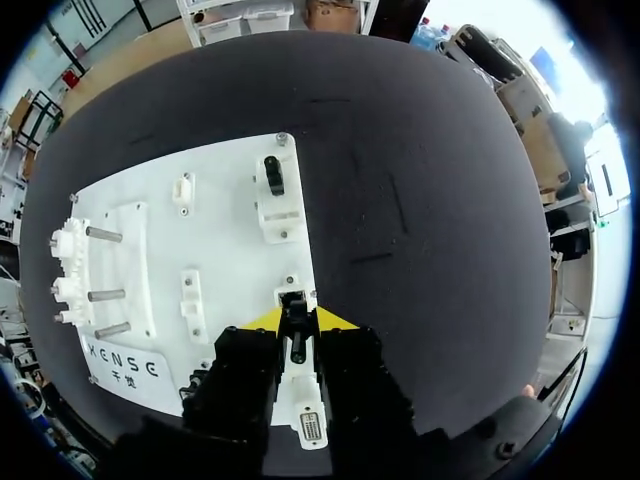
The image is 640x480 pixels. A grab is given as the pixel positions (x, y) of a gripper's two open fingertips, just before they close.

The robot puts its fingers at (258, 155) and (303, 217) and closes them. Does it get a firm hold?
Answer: Yes

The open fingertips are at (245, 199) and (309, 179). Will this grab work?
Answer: Yes

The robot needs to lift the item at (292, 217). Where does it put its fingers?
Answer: [[249, 200], [304, 175]]

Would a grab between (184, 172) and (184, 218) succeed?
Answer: Yes

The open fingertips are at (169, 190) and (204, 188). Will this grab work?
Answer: Yes

